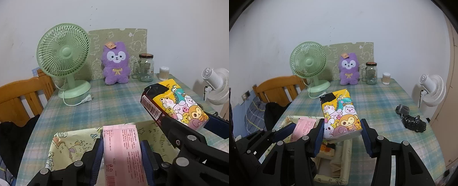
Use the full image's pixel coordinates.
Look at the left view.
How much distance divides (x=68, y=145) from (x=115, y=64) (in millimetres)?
437

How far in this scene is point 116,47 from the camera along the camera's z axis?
0.569 meters

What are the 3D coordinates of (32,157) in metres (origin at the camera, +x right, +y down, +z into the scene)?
(-0.240, 0.168, 0.234)

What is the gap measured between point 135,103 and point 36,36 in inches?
24.87

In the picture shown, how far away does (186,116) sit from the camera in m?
0.101

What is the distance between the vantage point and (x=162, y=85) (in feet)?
0.429

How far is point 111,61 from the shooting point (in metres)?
0.552

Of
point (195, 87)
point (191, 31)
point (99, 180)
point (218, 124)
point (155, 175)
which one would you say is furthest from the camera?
point (195, 87)

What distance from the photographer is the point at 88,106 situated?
1.424 ft

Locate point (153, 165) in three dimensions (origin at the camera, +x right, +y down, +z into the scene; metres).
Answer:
(0.026, 0.048, 0.065)

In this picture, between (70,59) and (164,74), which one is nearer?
(70,59)

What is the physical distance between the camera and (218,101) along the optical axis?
558mm

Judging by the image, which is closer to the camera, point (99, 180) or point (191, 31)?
point (99, 180)

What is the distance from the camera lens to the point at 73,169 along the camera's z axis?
6.3cm

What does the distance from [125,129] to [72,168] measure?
7.7cm

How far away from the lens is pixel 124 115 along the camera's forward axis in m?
0.371

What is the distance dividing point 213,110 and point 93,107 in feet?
1.590
